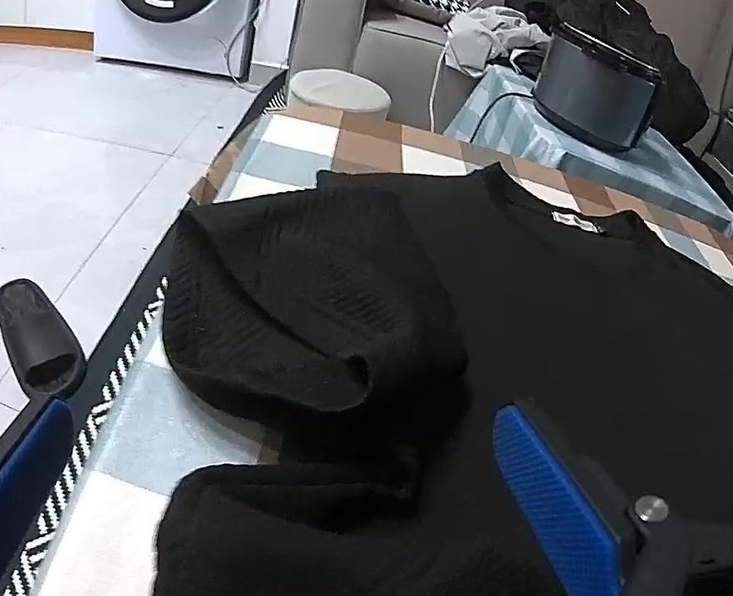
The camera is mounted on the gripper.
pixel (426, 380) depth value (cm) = 26.6
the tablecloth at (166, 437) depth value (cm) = 24.8
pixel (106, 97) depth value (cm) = 167.2
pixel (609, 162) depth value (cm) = 110.6
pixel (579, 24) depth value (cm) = 154.7
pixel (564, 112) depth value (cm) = 111.5
